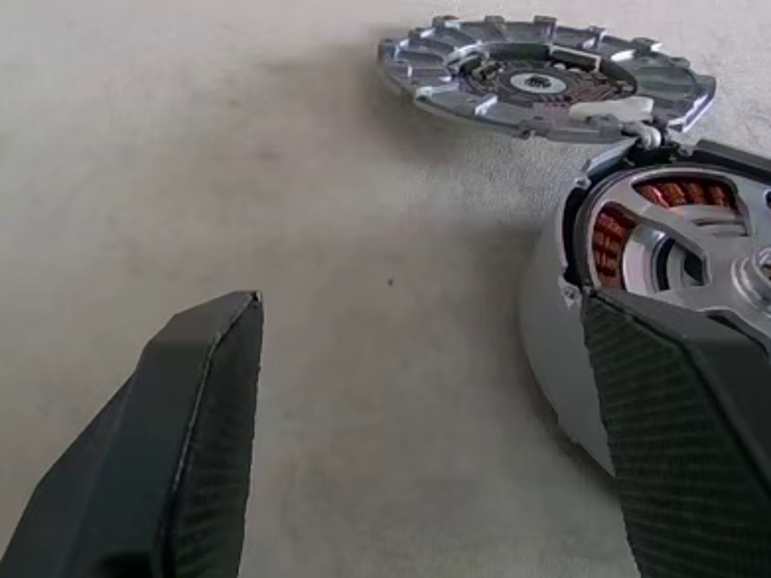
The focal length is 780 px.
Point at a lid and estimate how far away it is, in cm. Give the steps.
Location: (549, 79)
Endpoints: (382, 46), (703, 110)
Size in the image = √((703 − 382)² + (110 − 46)²) = 327 px
Actual size ≈ 8.6 cm
Depth = focal length × actual size ÷ size in the image = 780 × 8.6 ÷ 327 = 20.5 cm
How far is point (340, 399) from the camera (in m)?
0.155
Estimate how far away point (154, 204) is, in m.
0.182
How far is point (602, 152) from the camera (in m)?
0.175
